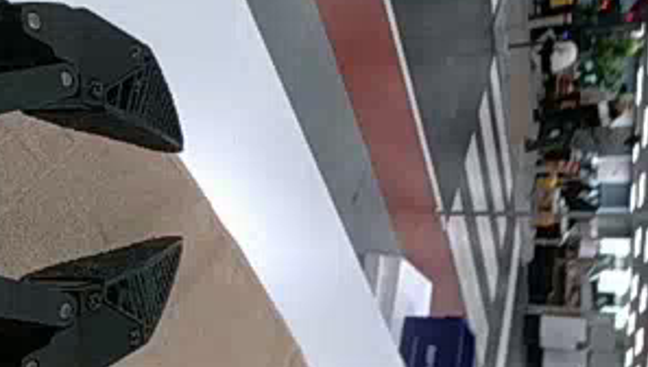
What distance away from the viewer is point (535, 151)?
8.895 meters

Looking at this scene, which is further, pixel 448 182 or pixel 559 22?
pixel 559 22

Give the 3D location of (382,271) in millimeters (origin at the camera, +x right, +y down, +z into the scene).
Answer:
(317, 474, 2510)

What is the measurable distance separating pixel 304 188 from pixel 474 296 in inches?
190.00

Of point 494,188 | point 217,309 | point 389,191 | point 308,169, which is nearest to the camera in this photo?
point 217,309

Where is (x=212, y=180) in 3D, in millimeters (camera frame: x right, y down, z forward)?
(-103, -3, 447)

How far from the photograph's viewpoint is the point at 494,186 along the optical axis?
592.3 centimetres

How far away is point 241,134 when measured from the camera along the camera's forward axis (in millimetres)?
484

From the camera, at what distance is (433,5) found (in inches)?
153.20

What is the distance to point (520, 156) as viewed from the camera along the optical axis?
7657 mm

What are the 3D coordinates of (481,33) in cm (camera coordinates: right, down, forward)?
(183.2, -174.0, 544.9)

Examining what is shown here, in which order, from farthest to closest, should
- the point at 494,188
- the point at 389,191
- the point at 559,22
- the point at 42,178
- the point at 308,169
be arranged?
the point at 559,22, the point at 494,188, the point at 389,191, the point at 308,169, the point at 42,178

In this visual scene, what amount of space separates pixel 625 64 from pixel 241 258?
10375 mm

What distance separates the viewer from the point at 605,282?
8595mm

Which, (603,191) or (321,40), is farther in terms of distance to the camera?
(603,191)

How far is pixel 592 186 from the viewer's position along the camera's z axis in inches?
355.13

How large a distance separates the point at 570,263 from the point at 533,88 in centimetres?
339.5

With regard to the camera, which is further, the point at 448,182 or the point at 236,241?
the point at 448,182

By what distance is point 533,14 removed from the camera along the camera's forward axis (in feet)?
26.882

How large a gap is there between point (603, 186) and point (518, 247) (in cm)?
267.4

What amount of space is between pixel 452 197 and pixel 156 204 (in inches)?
160.06

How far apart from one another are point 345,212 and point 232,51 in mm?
1973

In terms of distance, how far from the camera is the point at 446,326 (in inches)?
92.10
